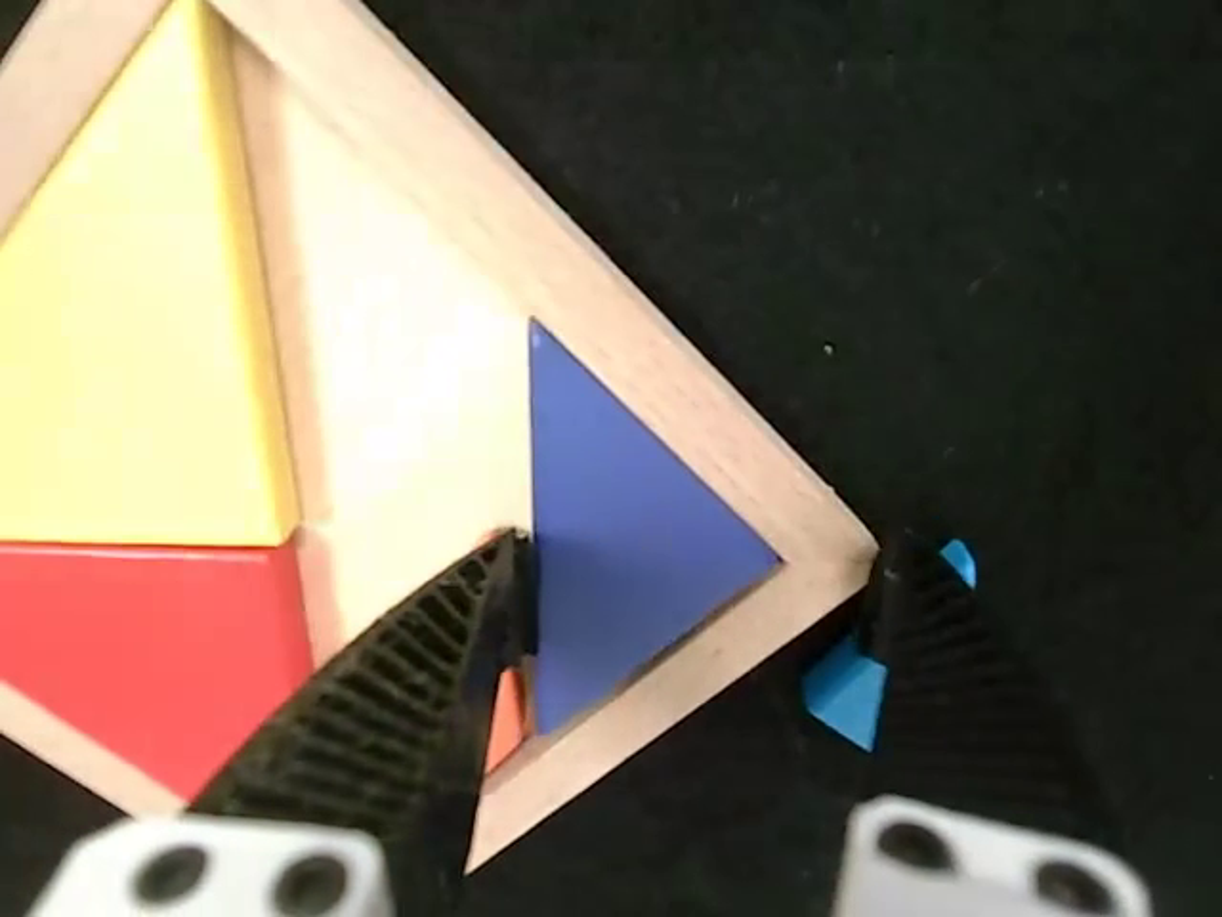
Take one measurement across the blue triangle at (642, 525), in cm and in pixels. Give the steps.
Actual span ≈ 3.1 cm
Opposite edges: (534, 527), (744, 524)
Apparent span = √((744 - 534)² + (527 - 524)²) = 210 px
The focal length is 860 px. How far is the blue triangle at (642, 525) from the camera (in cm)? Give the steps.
Depth = focal length · actual span / apparent span = 860 · 3.1 / 210 = 12.7 cm
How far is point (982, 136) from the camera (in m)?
0.109
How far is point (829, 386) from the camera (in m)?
0.122
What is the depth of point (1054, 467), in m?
0.127
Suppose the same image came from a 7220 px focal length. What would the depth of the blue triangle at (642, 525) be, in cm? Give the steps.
Depth = focal length · actual span / apparent span = 7220 · 3.1 / 210 = 106.6 cm
